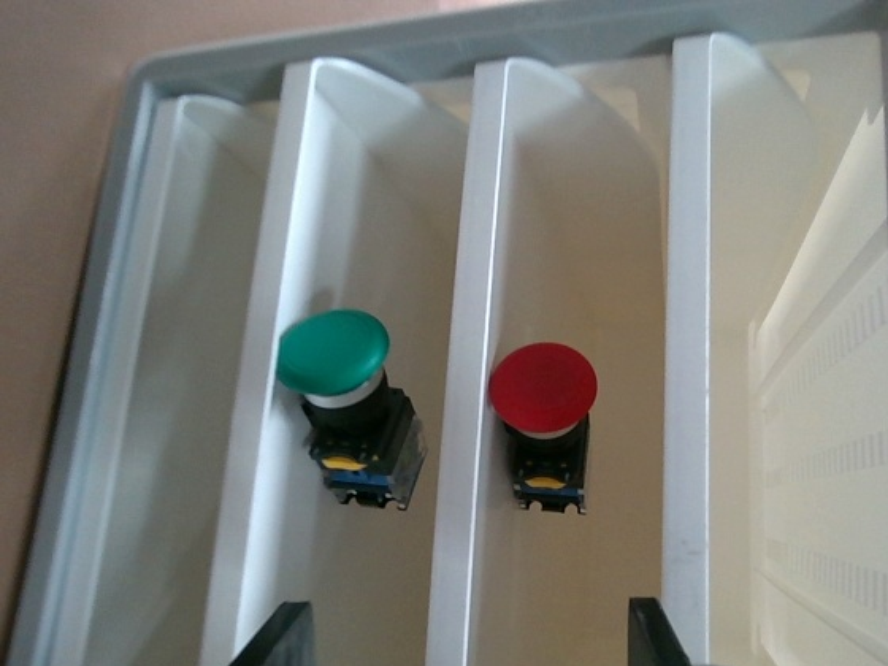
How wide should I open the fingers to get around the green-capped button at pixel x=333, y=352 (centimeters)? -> about 3.5 cm
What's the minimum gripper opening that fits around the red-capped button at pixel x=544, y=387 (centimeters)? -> about 3.7 cm
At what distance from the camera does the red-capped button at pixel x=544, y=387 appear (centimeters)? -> about 21.5 cm
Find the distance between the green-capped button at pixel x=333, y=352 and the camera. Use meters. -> about 0.203 m
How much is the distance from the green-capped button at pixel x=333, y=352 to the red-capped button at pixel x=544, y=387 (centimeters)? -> about 7.2 cm
